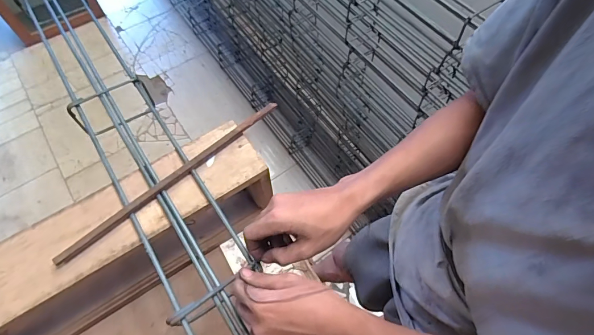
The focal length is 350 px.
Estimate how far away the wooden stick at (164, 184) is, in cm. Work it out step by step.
Edges: (54, 264), (277, 103)
Real size ≈ 36.8 cm
Size in pixels = √((277 − 54)² + (264 − 103)²) = 275 px
Distance = focal length × real size ÷ size in pixels = 350 × 36.8 ÷ 275 = 46.8 cm
